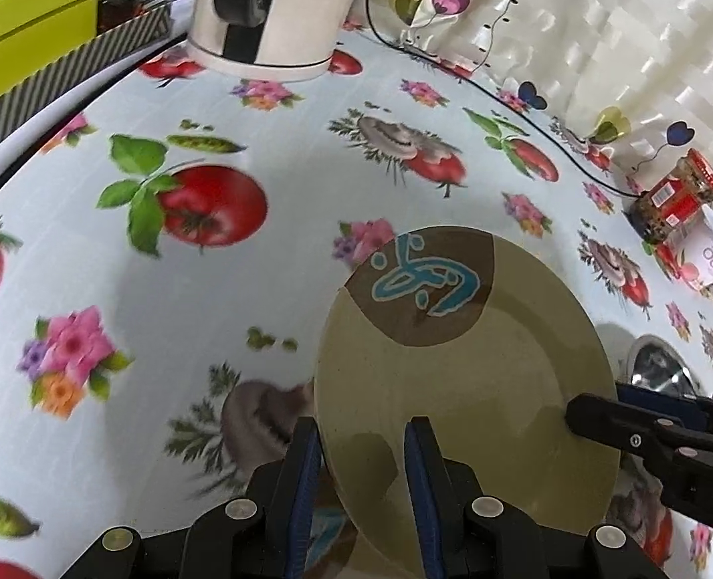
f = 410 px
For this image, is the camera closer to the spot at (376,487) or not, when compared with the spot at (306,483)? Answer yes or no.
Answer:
no
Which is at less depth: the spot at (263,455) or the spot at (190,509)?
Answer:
spot at (190,509)
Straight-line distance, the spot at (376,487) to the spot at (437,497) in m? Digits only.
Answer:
0.04
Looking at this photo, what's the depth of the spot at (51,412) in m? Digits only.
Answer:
0.14
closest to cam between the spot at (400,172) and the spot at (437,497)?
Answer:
spot at (437,497)
